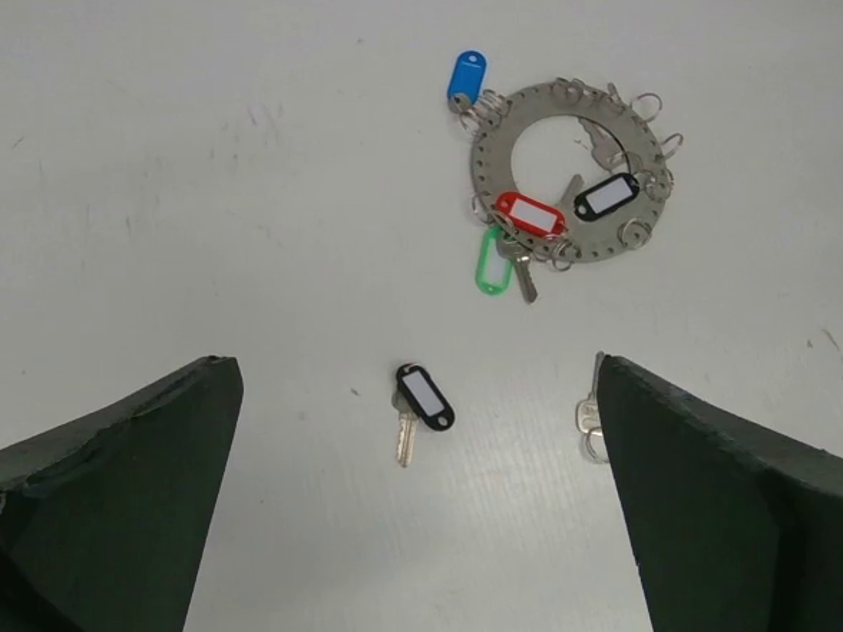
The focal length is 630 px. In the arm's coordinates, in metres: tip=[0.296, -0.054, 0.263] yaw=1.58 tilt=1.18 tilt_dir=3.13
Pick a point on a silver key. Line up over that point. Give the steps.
Silver key: pixel (410, 420)
Where the gripper would land: (393, 441)
Offset right in the picture ≈ 0.011 m
Offset up in the picture ≈ 0.012 m
Picture right, in the arm's axes = (cos(yaw), sin(yaw)) = (cos(1.58), sin(1.58)) = (-0.009, 1.000)
Picture up, in the arm's axes = (-sin(yaw), cos(yaw)) = (-1.000, -0.009)
Move = offset right × picture right + offset up × picture up = 0.011 × (-0.009, 1.000) + 0.012 × (-1.000, -0.009) = (-0.012, 0.011) m
New position = tip + move = (0.296, -0.054) + (-0.012, 0.011) = (0.284, -0.043) m
Length of the move = √((-0.012)² + 0.011²) = 0.016 m
Lined up already (within 0.02 m)? 0.016 < 0.02, so yes
